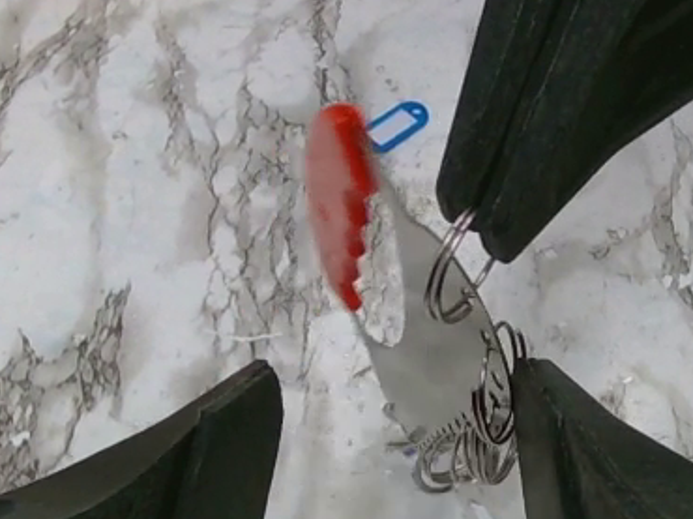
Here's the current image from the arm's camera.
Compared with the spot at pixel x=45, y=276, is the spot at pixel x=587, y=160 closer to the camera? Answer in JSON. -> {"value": true}
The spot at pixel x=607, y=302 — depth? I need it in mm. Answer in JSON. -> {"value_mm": 391}
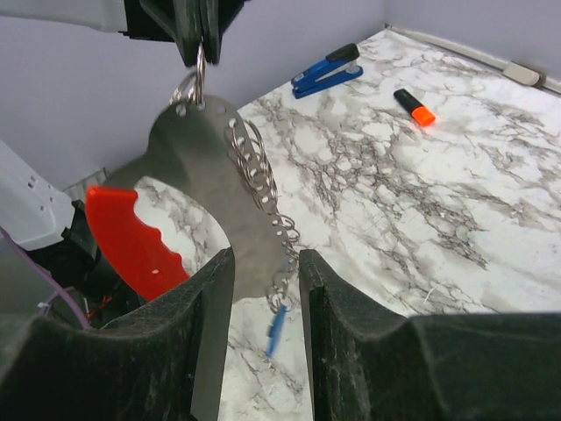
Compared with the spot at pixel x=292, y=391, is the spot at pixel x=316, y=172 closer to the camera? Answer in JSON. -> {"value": false}
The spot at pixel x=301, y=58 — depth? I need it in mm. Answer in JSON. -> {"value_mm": 785}
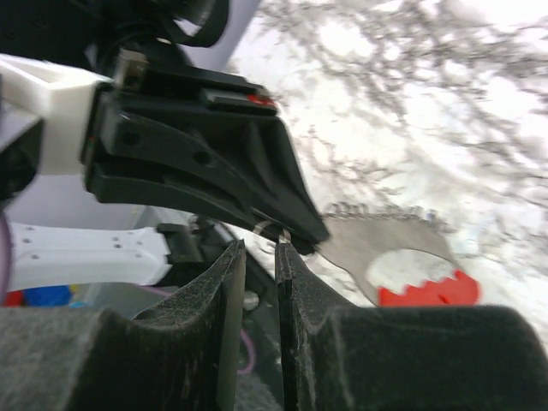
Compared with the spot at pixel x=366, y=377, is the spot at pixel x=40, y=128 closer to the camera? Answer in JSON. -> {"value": false}
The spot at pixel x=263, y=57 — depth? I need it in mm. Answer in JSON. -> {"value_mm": 591}
